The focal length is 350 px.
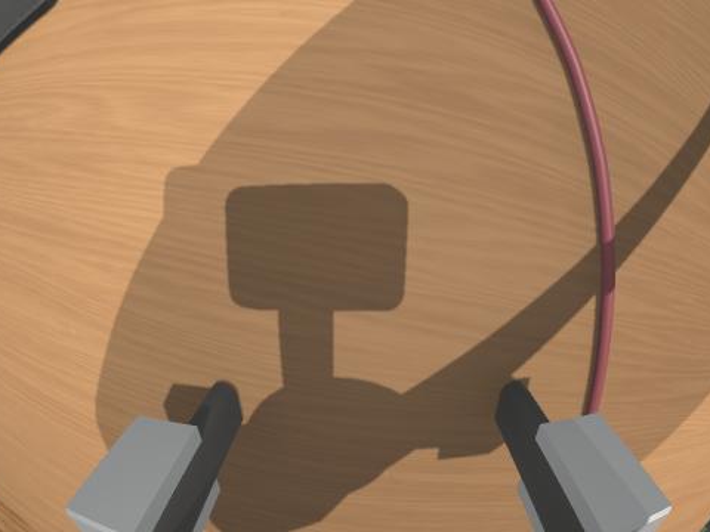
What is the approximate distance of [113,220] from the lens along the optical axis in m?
0.09

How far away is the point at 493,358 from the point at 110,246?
0.423 ft

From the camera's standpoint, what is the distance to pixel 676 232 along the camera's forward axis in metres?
0.09

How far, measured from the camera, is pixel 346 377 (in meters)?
0.10

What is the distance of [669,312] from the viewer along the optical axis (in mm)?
96

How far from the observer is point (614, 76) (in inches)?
3.05

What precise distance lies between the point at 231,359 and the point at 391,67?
9.8 centimetres

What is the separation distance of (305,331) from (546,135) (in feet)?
0.30

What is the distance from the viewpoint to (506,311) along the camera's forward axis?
3.80 inches

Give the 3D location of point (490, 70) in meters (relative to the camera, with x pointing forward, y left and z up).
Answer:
(0.080, -0.037, 0.054)

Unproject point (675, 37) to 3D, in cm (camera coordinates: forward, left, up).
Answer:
(7.0, -12.4, 8.9)

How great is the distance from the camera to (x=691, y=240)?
0.293 ft

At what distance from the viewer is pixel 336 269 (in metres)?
0.09

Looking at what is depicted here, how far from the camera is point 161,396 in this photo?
4.19 inches

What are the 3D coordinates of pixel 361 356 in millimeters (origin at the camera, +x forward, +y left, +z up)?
(100, -2, -27)

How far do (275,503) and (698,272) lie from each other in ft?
0.67
